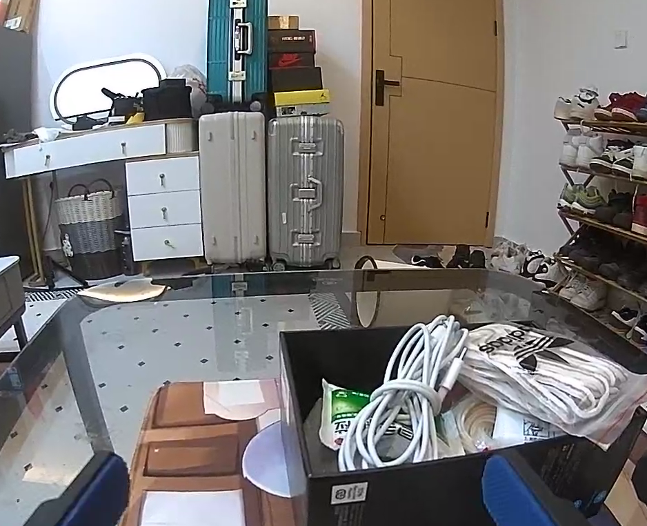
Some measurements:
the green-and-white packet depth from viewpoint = 0.20 m
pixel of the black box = [420, 514]
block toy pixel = Not in this picture
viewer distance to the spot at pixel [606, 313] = 1.57 m
